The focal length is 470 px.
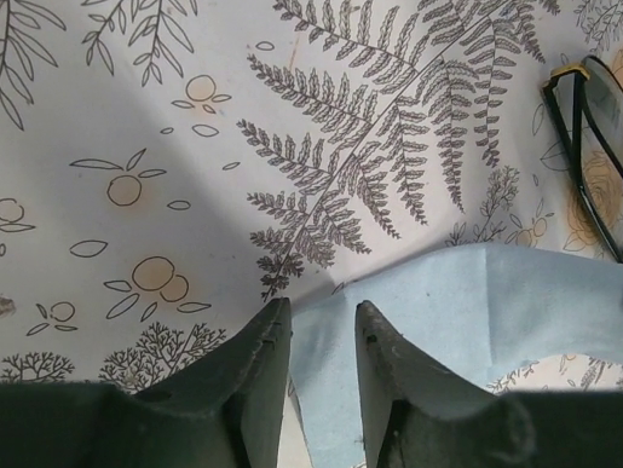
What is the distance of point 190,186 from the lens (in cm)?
13.3

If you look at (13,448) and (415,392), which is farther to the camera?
(415,392)

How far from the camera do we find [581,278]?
157 millimetres

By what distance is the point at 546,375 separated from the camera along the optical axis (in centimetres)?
22.4

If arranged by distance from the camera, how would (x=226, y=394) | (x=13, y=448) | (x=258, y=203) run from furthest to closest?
1. (x=258, y=203)
2. (x=226, y=394)
3. (x=13, y=448)

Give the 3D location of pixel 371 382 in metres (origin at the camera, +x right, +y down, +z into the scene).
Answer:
(0.013, 0.032, 0.101)

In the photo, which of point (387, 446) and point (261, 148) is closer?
point (387, 446)

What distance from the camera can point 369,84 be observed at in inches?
5.94

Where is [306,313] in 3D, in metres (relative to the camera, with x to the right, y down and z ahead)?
(-0.002, 0.027, 0.157)

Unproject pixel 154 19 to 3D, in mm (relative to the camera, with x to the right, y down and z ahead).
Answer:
(-39, -54, 121)

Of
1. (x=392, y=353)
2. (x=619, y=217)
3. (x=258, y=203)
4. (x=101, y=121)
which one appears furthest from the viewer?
(x=619, y=217)

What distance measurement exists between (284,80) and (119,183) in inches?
2.15

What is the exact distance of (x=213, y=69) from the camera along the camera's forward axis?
129 mm

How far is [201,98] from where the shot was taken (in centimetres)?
12.9

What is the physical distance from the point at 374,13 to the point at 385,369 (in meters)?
0.11

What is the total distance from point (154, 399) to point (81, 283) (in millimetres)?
65

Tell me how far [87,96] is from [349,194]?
0.08 metres

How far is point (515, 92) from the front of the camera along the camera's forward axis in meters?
0.18

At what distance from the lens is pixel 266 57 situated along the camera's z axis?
135 mm

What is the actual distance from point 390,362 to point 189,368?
0.128 ft

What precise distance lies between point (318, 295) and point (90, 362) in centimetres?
7.1

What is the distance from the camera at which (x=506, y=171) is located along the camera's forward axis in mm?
185

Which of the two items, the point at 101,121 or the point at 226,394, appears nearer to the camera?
the point at 226,394
